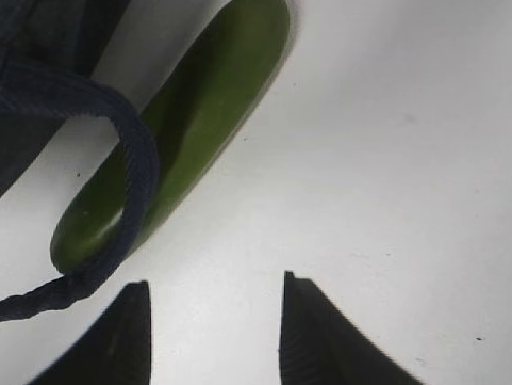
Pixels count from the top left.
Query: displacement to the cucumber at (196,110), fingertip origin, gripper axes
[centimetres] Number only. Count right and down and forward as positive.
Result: (-0.6, -1.5, 13.7)
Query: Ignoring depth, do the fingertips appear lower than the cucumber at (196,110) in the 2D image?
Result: yes
